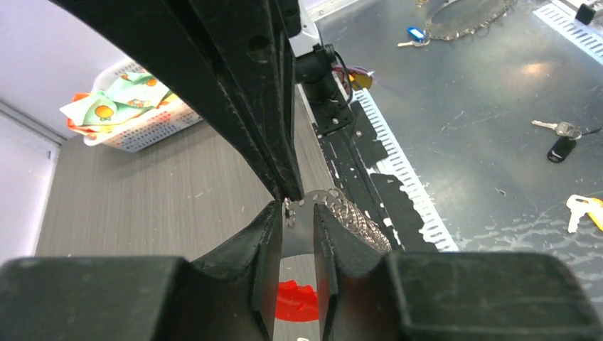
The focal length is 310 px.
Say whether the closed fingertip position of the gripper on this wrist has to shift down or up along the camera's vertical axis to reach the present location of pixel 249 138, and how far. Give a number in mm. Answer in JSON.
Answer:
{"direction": "up", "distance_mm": 31}

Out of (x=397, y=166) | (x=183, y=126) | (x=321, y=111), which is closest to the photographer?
(x=397, y=166)

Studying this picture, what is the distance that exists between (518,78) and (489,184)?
0.211 metres

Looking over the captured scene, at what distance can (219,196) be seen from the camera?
0.608 metres

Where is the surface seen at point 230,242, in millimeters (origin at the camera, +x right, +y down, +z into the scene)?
(-22, 22, 96)

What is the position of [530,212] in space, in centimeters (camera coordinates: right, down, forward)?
(31.4, 5.5, 41.6)

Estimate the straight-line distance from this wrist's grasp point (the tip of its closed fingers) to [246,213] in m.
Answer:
0.435

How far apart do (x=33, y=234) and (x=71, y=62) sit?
433mm

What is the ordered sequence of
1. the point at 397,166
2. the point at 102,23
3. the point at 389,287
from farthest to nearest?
1. the point at 397,166
2. the point at 102,23
3. the point at 389,287

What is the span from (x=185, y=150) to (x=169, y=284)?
718mm

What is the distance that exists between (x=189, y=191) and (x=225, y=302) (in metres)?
0.629

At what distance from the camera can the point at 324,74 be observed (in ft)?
1.799

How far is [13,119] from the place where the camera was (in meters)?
0.814

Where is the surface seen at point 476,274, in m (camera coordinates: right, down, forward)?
(0.019, 0.011, 0.034)

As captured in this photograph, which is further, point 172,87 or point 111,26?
point 172,87

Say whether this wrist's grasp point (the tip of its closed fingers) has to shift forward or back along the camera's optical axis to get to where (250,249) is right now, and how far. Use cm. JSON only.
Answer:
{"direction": "back", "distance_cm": 6.1}

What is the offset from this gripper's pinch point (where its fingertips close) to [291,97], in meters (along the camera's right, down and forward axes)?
(-0.003, -0.056, 0.007)

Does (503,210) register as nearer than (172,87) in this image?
No

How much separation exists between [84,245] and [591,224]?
2.938 ft

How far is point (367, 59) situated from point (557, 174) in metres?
0.401

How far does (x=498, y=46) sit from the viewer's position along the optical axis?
56.3cm

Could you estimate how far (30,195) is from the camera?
2.571 feet

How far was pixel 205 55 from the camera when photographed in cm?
9.7

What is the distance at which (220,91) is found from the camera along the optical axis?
0.348 ft

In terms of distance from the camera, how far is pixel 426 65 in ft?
1.957

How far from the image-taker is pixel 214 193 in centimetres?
61.6

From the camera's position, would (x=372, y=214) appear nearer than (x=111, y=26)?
No
